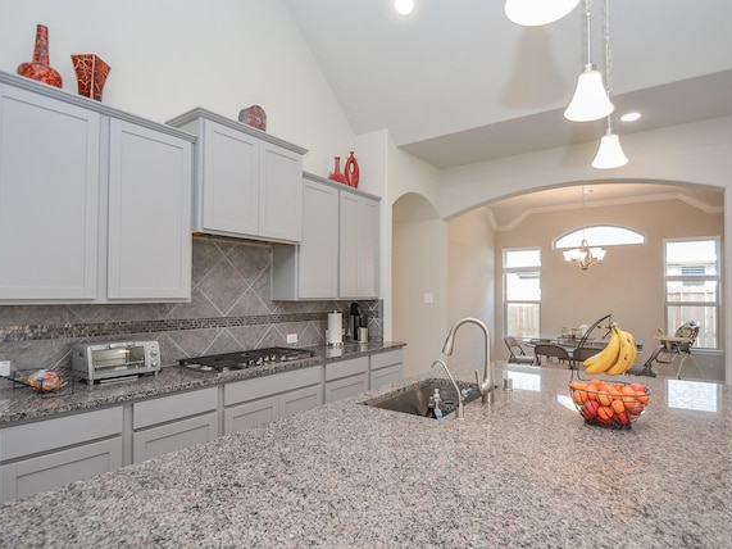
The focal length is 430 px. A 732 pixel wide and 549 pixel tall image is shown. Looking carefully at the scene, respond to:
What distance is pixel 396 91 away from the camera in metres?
4.04

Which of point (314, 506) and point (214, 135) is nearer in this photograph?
point (314, 506)

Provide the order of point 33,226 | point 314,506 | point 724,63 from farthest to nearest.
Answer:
point 724,63 → point 33,226 → point 314,506

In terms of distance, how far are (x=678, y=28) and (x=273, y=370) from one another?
11.5ft

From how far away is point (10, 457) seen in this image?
1745 mm

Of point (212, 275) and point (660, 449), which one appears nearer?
point (660, 449)

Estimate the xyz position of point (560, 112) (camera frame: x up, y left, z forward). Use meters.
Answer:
(1.36, -1.63, 3.59)

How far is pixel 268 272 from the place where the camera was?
3624 mm

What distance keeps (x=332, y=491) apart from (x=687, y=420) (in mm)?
1365

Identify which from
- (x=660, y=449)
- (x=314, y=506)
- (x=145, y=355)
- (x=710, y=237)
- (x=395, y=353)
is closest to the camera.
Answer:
(x=314, y=506)

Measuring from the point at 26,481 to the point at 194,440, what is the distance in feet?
2.46

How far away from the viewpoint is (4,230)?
6.41 ft

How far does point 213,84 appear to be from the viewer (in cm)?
329

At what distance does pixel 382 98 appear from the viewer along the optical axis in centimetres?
415

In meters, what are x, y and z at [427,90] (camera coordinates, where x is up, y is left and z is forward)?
(1.67, -0.56, 3.92)

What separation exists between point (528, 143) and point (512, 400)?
10.7 ft

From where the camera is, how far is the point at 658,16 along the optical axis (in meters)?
2.83

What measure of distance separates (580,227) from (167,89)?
693 cm

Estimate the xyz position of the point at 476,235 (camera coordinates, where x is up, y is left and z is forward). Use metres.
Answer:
(0.68, -1.93, 7.54)

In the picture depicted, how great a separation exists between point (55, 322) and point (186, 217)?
2.91 ft

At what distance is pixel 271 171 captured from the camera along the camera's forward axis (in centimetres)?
316

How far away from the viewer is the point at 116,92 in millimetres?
2703
